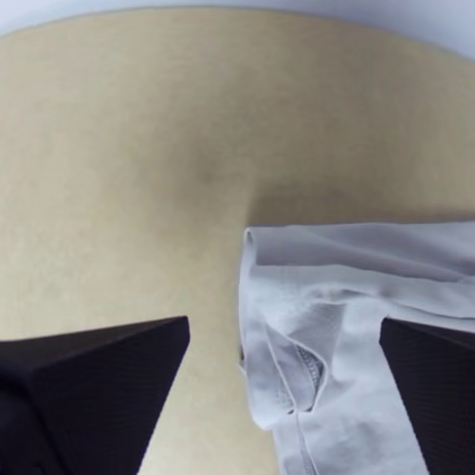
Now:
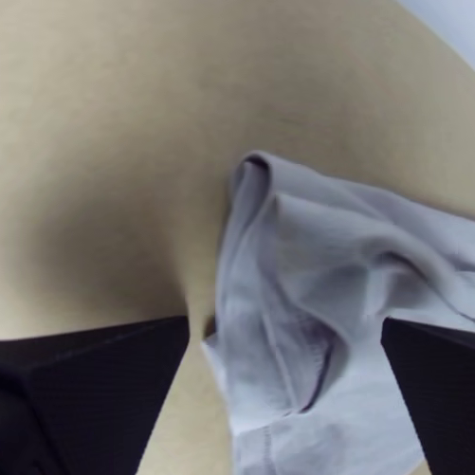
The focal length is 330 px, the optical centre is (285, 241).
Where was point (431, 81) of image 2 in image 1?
[423, 93]
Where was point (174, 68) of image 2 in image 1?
[181, 170]
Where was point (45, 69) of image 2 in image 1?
[91, 193]
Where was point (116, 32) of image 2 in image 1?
[132, 153]
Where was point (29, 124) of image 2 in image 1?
[91, 233]
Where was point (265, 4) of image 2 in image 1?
[241, 88]
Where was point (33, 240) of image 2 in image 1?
[110, 307]
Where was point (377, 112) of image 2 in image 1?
[365, 147]
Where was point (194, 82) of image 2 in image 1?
[198, 175]
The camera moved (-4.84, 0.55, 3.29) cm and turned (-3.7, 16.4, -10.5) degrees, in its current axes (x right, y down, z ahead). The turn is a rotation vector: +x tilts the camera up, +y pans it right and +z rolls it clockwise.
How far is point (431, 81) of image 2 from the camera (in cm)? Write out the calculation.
Match in image 1: (423, 93)
Lens distortion: too large to triangulate
Depth by eye ≈ 21.3 cm
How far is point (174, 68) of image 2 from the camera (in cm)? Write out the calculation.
Match in image 1: (181, 170)
Lens distortion: too large to triangulate
Depth by eye ≈ 11.0 cm
